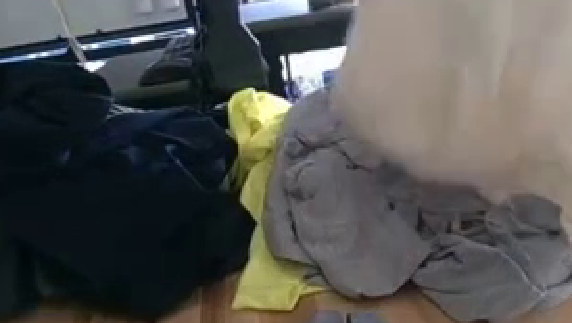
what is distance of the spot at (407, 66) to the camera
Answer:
436 mm.
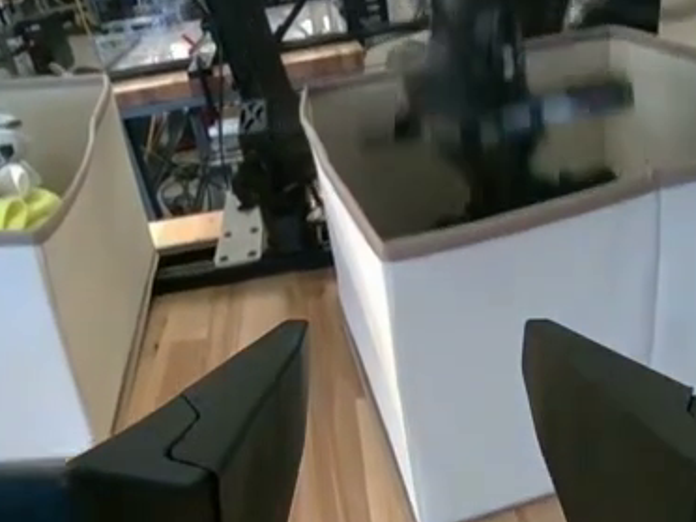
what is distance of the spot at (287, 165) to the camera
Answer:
608 mm.
